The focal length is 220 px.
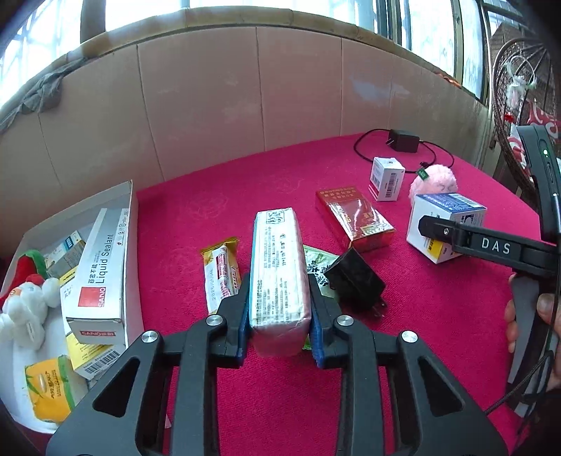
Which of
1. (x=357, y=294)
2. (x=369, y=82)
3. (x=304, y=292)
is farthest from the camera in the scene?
(x=369, y=82)

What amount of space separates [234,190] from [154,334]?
0.822 feet

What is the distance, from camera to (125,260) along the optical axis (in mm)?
145

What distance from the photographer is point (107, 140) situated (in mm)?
245

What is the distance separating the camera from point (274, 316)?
82mm

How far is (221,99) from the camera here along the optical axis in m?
0.31

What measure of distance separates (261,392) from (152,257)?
172 millimetres

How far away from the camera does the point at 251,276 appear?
0.10 metres

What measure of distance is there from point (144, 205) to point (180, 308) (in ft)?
0.67

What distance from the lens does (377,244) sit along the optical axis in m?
0.20

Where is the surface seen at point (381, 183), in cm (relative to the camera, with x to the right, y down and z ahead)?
(13.1, -5.8, 24.6)

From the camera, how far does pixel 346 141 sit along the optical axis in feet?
1.45

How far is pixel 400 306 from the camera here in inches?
5.93

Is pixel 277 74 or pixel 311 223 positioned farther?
pixel 277 74

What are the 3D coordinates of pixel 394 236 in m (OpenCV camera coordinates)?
(0.128, 0.007, 0.213)

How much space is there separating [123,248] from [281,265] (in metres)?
0.15

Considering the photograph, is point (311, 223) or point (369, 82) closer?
point (311, 223)

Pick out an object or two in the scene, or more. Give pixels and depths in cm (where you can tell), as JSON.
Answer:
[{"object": "red box", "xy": [354, 218], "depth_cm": 20.3}, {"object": "Santa plush", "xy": [25, 298]}, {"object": "black plug adapter", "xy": [356, 281], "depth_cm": 14.4}, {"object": "yellow snack bar", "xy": [223, 277], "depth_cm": 15.3}, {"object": "liquid sealant box", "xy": [102, 267], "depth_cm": 12.8}, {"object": "small white box", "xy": [386, 177], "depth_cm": 24.0}]
